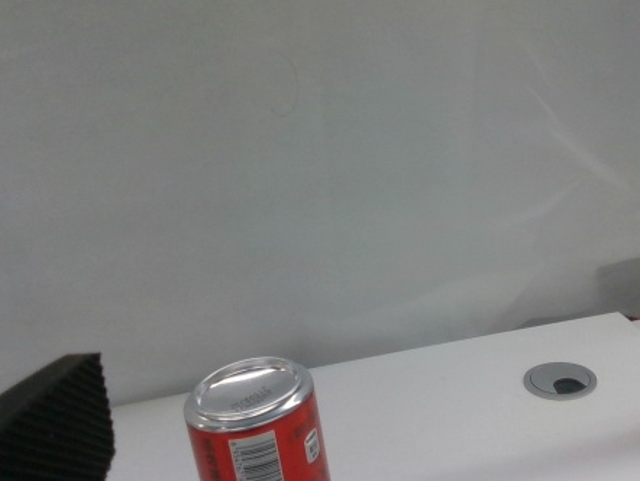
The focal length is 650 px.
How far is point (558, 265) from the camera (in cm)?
67.6
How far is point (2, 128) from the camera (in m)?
0.532
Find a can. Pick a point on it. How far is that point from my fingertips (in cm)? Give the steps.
Where the fingertips would meet: at (390, 399), depth ~ 11.9 cm
Can: at (251, 403), depth ~ 27.4 cm
Forward = object depth - fingertip depth = 27.4 - 11.9 = 15.5 cm
Right of the fingertips ~ -4.8 cm
Down from the fingertips ~ 4.3 cm
Total distance = sqrt(forward**2 + right**2 + down**2) = sqrt(15.5**2 + (-4.8)**2 + 4.3**2) = 16.8 cm
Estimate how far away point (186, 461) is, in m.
0.499
